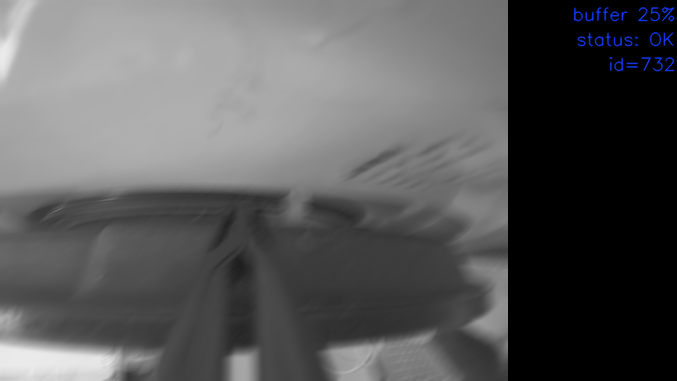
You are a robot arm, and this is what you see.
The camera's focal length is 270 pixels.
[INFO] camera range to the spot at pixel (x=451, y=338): 0.384 meters
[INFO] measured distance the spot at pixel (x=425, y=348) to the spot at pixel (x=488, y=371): 0.118 meters
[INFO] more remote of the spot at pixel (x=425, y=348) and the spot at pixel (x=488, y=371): The spot at pixel (x=425, y=348)
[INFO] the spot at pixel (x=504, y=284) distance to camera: 0.369 meters
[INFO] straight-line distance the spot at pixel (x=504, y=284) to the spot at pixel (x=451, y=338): 0.101 meters
